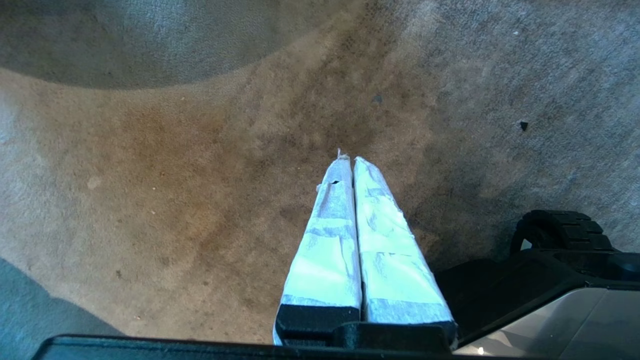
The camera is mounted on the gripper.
[INFO] depth at the spot at pixel [174, 288]: 61.0cm
[INFO] viewer distance to the spot at pixel [485, 231]: 55.4cm
[INFO] distance from camera to the spot at pixel [140, 313]: 62.9cm
[INFO] the spot at pixel [133, 282] depth estimate: 61.1cm
[INFO] distance from camera to the spot at pixel [267, 115]: 51.7cm
[INFO] the spot at pixel [258, 114] depth (from camera): 51.8cm
[INFO] the spot at pixel [202, 130] depth (from camera): 52.8cm
